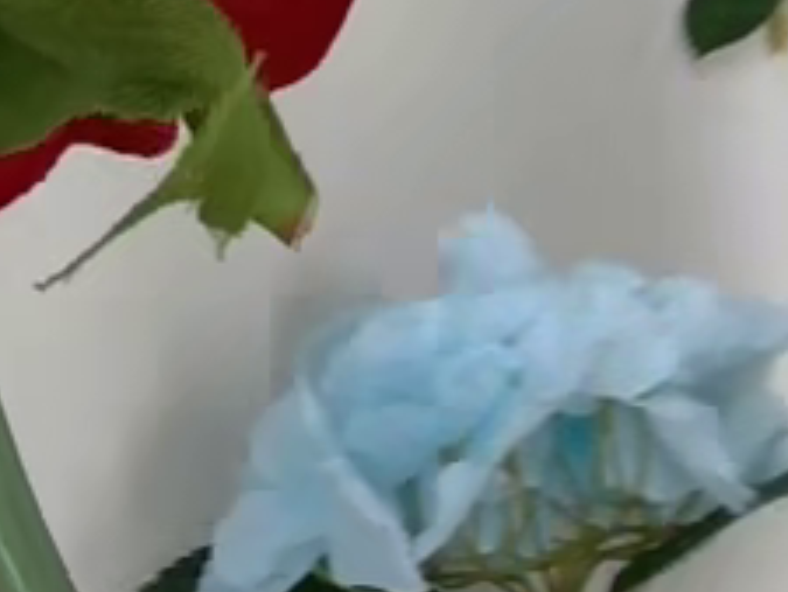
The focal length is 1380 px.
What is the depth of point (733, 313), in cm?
32.9
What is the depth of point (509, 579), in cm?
35.6
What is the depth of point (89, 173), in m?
0.371
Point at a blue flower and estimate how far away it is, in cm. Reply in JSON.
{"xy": [509, 415], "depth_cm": 30.3}
